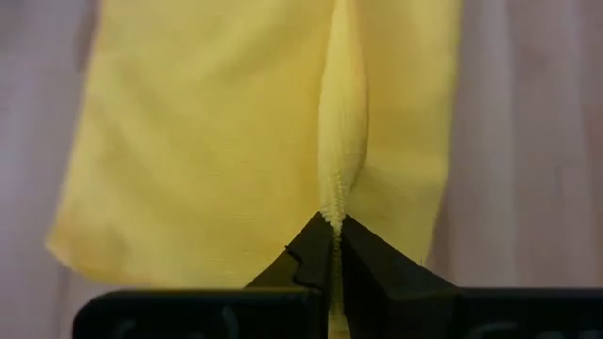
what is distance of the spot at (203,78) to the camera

around 6.3 inches

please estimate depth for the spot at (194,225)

around 5.9 inches

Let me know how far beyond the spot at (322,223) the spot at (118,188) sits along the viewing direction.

around 2.3 inches

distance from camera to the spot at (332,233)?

around 3.5 inches

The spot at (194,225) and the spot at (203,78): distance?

around 3.0 inches

